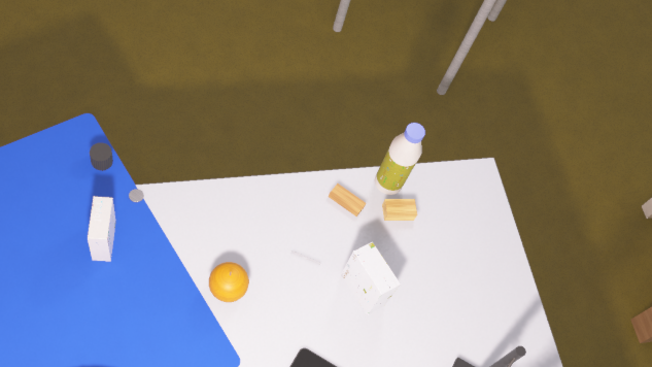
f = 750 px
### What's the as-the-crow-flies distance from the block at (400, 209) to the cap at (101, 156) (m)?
0.497m

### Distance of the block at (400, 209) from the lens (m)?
1.254m

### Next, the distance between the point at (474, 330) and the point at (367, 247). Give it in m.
0.235m

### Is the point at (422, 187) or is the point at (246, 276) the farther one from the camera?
The point at (422, 187)

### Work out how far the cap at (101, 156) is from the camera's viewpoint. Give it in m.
1.190m

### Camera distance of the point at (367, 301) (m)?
1.152m

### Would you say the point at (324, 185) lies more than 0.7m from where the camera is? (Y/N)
Y

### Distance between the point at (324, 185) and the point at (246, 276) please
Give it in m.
0.240m

